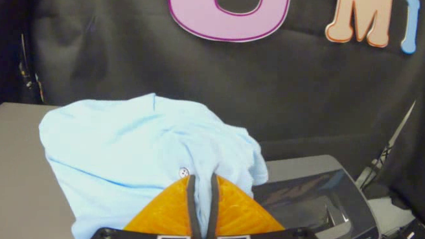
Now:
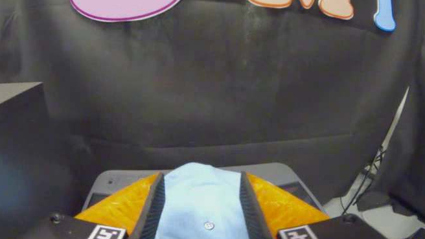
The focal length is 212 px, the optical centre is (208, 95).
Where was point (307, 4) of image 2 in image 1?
[360, 37]
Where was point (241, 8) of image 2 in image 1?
[316, 39]
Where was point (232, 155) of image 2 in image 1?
[287, 147]
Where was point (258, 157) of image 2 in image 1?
[304, 149]
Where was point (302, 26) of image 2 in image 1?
[353, 53]
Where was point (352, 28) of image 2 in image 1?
[385, 53]
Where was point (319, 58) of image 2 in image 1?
[359, 78]
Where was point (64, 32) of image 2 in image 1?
[163, 44]
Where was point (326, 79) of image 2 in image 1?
[361, 93]
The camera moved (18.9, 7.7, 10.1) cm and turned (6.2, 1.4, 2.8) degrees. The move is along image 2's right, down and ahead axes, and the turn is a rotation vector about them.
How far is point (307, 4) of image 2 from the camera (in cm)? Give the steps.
In image 1: (360, 37)
Lens distortion: too large to triangulate
Depth by eye ≈ 40.0 cm
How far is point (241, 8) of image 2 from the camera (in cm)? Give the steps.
In image 1: (316, 39)
Lens distortion: too large to triangulate
Depth by eye ≈ 38.9 cm
